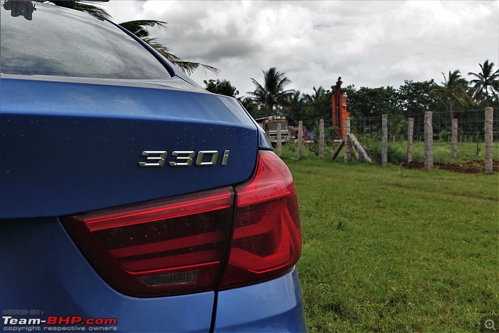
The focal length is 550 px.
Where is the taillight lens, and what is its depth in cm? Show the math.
Pixel: (196, 237)
Endpoints: (88, 258), (297, 218)
Span in the image = sqrt((297 - 88)**2 + (258 - 218)**2) = 213 px
Real span ~ 35.2 cm
Depth = focal length * real span / span in the image = 550 * 35.2 / 213 = 90.9 cm
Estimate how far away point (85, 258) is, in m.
0.89
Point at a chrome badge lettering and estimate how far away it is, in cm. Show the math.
Pixel: (183, 158)
Endpoints: (138, 162), (228, 157)
Span in the image = sqrt((228 - 138)**2 + (162 - 157)**2) = 90 px
Real span ~ 14.8 cm
Depth = focal length * real span / span in the image = 550 * 14.8 / 90 = 90.4 cm
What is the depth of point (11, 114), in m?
0.87
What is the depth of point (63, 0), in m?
1.18
